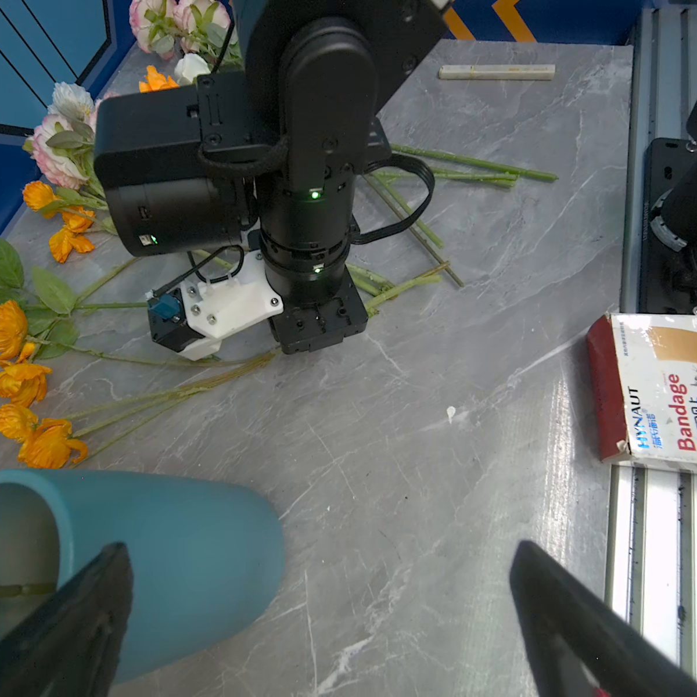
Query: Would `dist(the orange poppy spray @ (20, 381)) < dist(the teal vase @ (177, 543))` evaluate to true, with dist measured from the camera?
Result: no
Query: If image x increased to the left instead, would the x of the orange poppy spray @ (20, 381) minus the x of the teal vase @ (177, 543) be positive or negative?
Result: positive
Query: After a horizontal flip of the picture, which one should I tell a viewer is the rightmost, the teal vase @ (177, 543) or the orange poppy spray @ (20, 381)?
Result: the orange poppy spray
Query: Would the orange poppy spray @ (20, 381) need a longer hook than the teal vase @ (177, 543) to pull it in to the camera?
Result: yes
